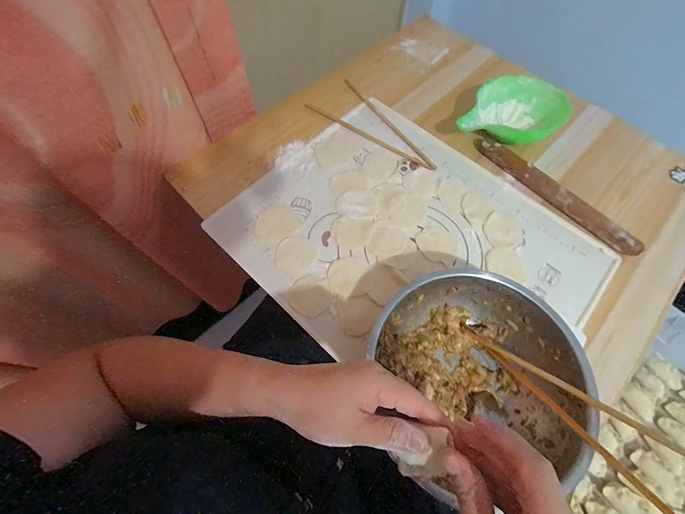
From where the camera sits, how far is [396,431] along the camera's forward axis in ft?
0.729

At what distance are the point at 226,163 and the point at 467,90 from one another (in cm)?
48.9

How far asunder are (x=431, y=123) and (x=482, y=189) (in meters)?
0.167

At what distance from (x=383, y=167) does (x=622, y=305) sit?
0.406 m

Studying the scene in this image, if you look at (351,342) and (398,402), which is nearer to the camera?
(398,402)

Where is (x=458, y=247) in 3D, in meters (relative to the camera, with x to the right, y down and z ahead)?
(0.175, -0.014, 0.471)

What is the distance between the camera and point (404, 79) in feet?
2.113

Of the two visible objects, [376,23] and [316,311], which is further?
[376,23]

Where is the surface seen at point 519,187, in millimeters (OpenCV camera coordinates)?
(295, -117, 522)

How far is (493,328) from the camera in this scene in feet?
1.340

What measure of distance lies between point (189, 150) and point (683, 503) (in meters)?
0.879

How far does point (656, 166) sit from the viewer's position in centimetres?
55.6

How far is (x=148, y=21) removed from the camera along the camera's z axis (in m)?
0.377

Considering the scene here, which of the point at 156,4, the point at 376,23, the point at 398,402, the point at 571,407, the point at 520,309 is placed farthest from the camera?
the point at 376,23

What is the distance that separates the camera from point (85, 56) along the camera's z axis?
0.329 m

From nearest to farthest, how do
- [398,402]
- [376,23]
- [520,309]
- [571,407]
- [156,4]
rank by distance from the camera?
1. [398,402]
2. [571,407]
3. [520,309]
4. [156,4]
5. [376,23]

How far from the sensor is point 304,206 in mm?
496

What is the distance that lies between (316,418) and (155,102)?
45.3 cm

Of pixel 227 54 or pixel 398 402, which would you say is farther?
pixel 227 54

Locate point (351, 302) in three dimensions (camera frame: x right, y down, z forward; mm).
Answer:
(12, 63, 430)

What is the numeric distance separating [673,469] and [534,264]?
32.2cm

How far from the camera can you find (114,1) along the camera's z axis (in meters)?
0.338

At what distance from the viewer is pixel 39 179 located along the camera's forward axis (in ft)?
1.428
